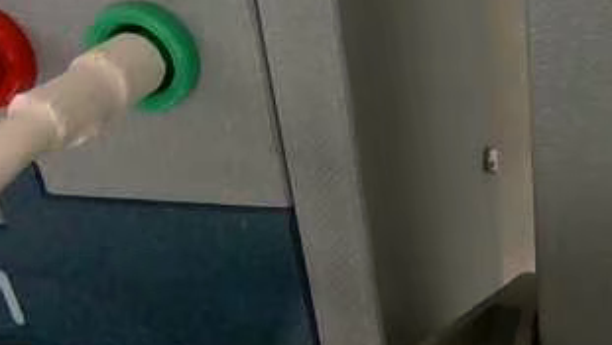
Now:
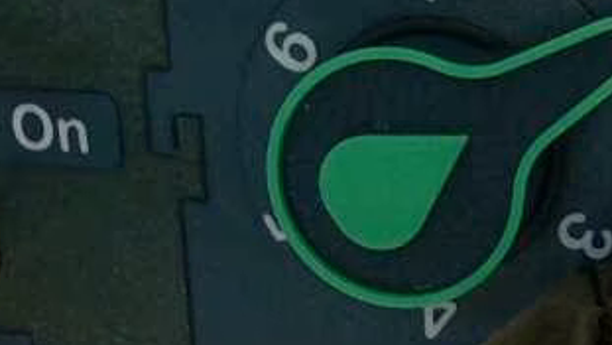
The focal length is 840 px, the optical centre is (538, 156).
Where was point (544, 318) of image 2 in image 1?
on the gripper
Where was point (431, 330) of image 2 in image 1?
out of view
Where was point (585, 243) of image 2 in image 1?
out of view
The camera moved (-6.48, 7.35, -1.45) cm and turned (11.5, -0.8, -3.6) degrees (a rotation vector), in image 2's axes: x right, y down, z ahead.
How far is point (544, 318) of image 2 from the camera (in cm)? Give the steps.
Same point in image 1: it moves with the camera, so can't triangulate
Depth by eye ≈ 11.1 cm
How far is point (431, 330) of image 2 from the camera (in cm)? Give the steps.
Same point in image 1: out of view, so can't triangulate
Depth by eye ≈ 15.6 cm
